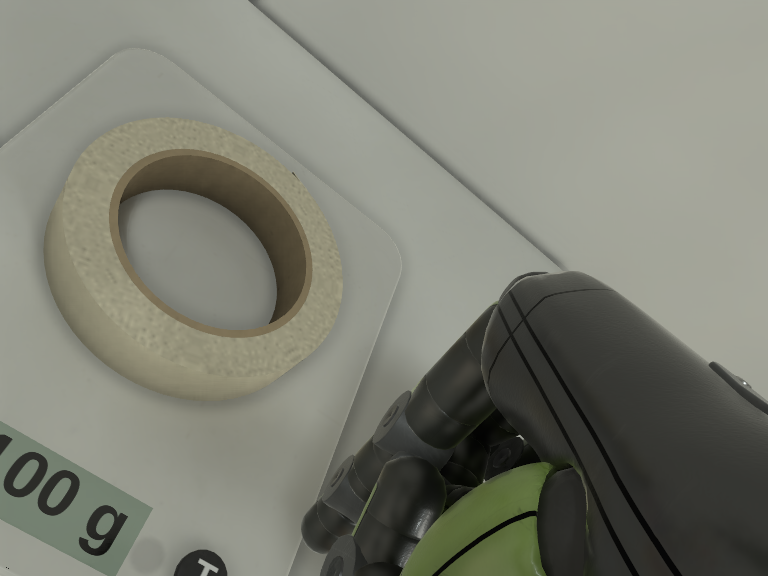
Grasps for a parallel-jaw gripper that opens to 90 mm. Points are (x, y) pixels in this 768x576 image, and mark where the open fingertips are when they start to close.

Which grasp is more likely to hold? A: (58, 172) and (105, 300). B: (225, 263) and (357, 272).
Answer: B

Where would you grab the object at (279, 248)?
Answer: [[56, 147], [148, 221]]

